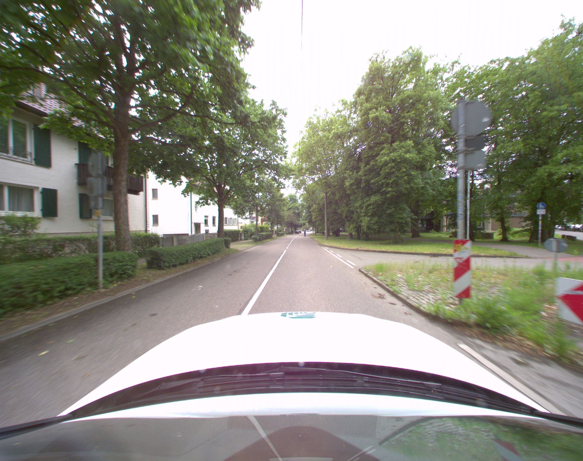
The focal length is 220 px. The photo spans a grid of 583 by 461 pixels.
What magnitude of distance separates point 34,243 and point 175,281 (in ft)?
18.3

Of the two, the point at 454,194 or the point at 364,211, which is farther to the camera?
the point at 454,194

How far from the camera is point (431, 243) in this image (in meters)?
17.8

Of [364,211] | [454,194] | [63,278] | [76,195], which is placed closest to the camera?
[63,278]

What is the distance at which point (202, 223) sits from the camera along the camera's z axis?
25434 millimetres

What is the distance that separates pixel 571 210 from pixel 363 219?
13.0m

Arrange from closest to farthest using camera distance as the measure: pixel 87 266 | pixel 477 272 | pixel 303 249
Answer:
1. pixel 87 266
2. pixel 477 272
3. pixel 303 249

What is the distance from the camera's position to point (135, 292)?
567cm

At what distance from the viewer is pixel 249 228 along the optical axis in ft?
119

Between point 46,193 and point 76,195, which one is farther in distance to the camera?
point 76,195

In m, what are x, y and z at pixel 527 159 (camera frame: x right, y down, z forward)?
(16.53, -4.86, 15.53)

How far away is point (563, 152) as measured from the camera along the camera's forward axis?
12.6 metres

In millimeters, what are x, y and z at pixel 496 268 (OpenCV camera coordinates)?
(6249, 1215, 6776)

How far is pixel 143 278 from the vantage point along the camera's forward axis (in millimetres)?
6585

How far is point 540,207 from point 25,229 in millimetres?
26909

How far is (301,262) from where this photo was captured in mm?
10224

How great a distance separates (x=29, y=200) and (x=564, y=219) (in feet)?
107

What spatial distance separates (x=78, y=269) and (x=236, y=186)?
9.67 metres

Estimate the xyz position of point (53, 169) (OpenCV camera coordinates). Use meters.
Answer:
(-11.88, -2.88, 10.71)

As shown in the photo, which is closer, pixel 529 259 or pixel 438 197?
pixel 529 259

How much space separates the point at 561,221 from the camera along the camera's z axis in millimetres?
16191

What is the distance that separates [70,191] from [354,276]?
48.9ft

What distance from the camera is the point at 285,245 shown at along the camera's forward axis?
22.1 m
